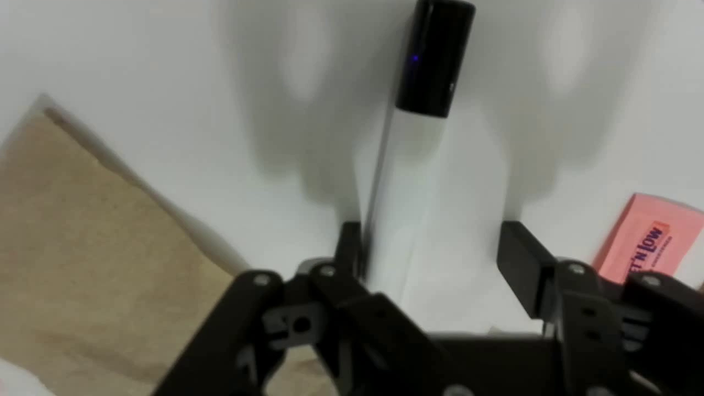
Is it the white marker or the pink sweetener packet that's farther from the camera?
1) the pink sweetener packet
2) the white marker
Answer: 1
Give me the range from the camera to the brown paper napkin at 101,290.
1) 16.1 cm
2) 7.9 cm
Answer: 1
